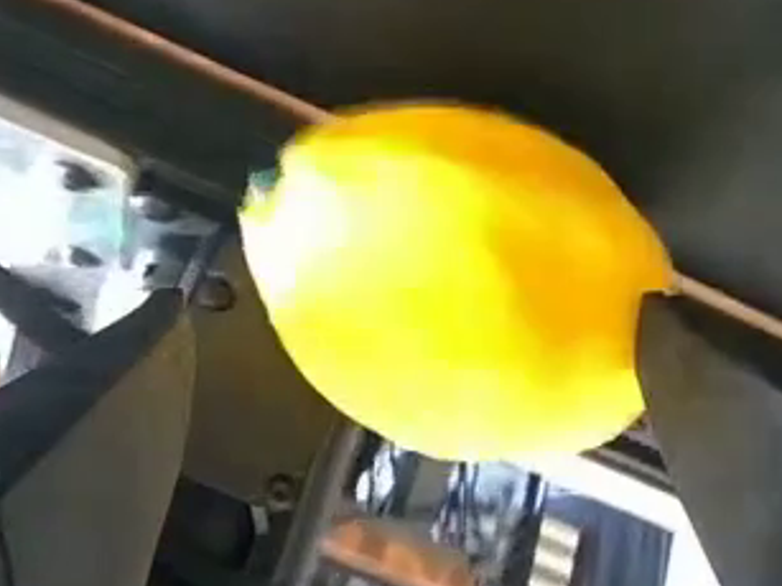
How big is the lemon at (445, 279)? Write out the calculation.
Actual size ≈ 5.4 cm
Edge pixels: (242, 233), (637, 323)
Apparent size = √((637 - 242)² + (323 - 233)²) = 405 px
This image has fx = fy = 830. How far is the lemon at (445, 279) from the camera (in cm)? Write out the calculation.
Distance from the camera = focal length × actual size / apparent size = 830 × 5.4 / 405 = 11.1 cm
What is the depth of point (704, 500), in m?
0.09
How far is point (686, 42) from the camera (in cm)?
9.9
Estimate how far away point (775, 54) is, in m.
0.10
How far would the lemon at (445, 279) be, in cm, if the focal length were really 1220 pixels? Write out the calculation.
Distance from the camera = focal length × actual size / apparent size = 1220 × 5.4 / 405 = 16.3 cm
